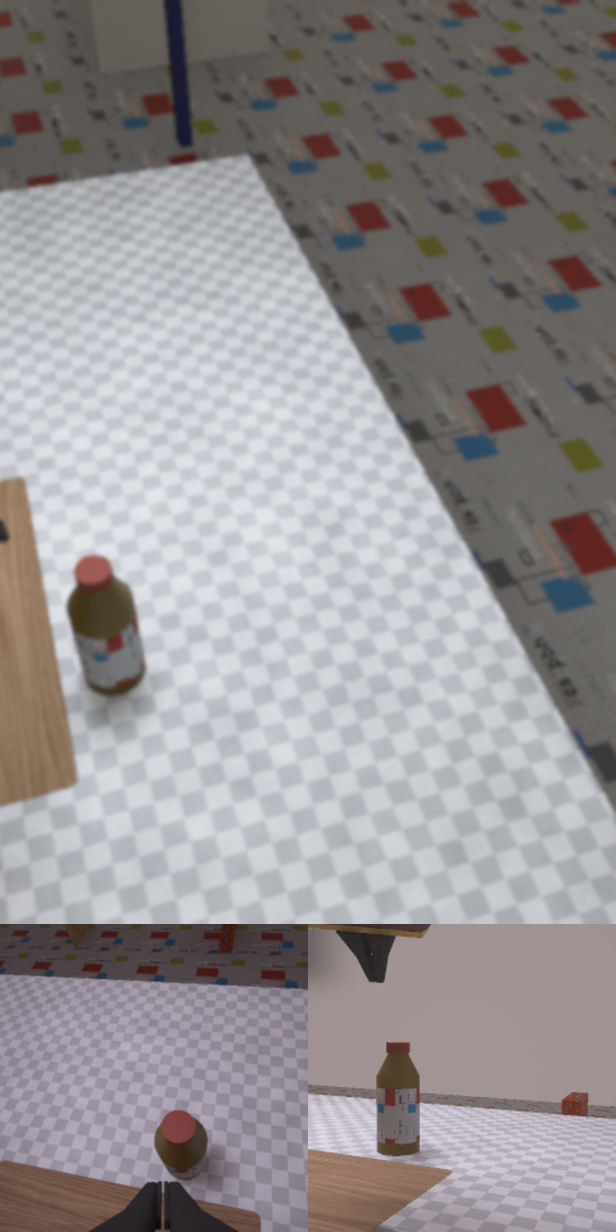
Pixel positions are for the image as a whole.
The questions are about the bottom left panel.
When you look at this photo, can you tell me which of the two, the point at <141, 1101> or the bottle at <181, 1151>, is positioned farther away from the camera that took it?
Answer:
point at <141, 1101>
How far off is the point at <220, 1205> from whoever took this picture? Use millimeters.
Answer:
295
At what distance from the camera does the point at <89, 981> appear? Use millimeters.
Answer:
549
what depth is the point at <222, 938> at
Use millimeters.
Answer:
1414
